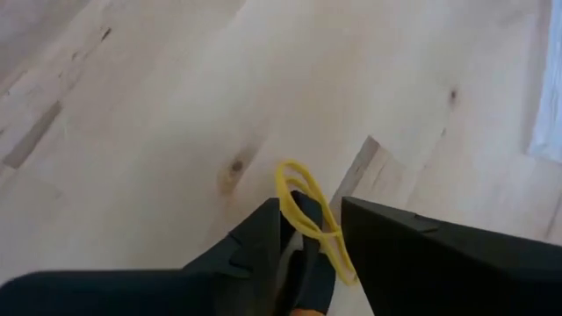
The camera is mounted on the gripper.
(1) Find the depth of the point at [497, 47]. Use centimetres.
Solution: 19.0 cm.
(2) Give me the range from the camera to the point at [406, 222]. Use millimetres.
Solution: 74 mm.
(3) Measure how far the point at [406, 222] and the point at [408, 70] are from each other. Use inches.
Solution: 4.7 in.
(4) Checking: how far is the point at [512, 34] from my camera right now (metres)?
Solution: 0.195 m.
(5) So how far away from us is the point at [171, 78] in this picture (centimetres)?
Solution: 11.7 cm.
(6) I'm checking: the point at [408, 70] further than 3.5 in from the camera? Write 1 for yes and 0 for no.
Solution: 1
